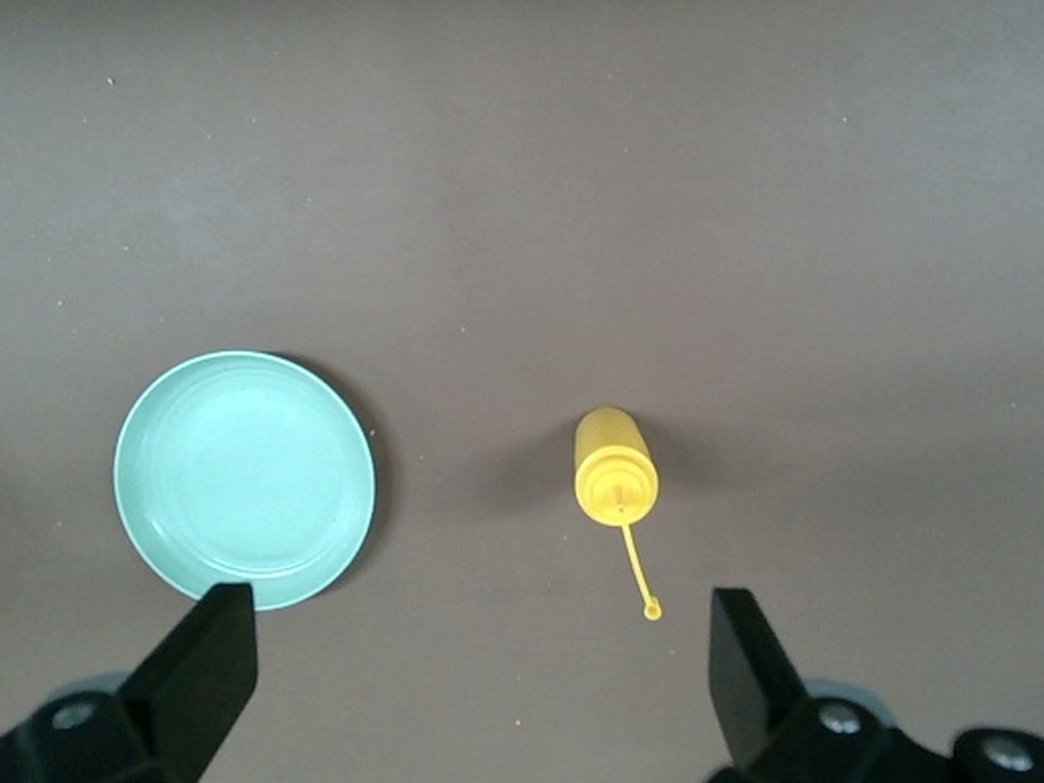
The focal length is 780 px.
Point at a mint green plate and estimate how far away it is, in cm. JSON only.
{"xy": [243, 470], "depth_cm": 59.5}
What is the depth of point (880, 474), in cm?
57.7
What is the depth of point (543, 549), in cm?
59.7
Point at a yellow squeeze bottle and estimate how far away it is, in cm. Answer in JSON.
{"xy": [619, 488], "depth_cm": 43.6}
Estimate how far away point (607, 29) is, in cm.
56.2
